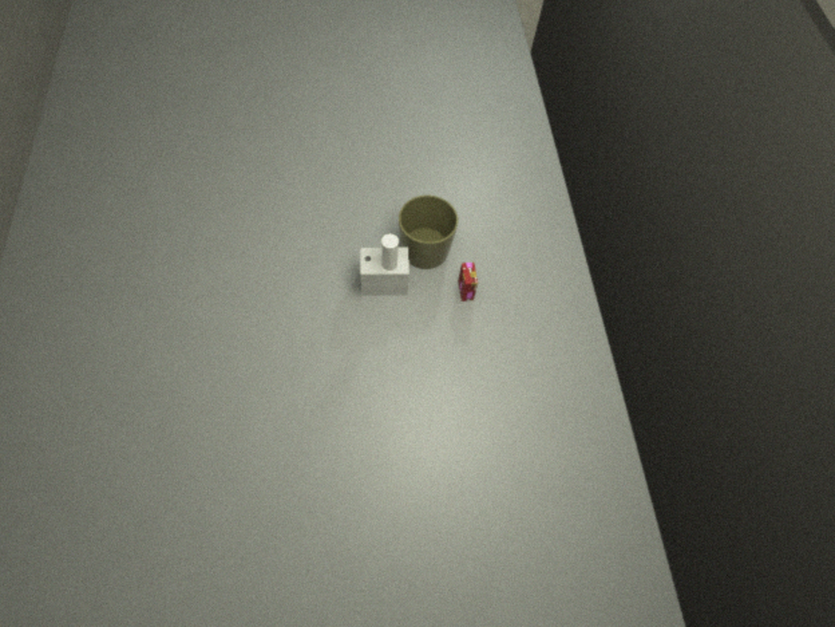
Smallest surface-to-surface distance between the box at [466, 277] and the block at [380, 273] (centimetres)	8.6
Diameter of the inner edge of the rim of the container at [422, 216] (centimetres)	9.1
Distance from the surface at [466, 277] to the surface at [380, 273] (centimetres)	13.7
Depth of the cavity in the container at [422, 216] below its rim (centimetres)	8.1
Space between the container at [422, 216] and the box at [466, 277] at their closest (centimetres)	3.7
